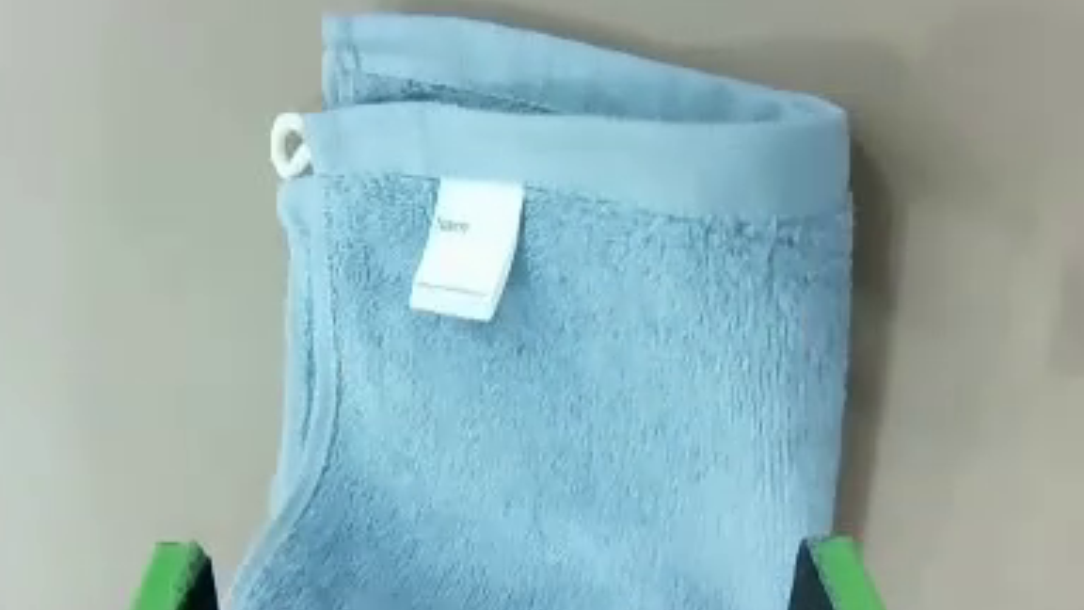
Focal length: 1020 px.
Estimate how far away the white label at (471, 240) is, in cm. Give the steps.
True size ≈ 3.4 cm
Edges: (451, 315), (487, 182)
Apparent size = √((487 - 451)² + (315 - 182)²) = 138 px
Distance = focal length · true size / apparent size = 1020 · 3.4 / 138 = 25.1 cm
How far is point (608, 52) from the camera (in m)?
0.233
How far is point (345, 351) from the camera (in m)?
0.292
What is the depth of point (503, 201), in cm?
24.3
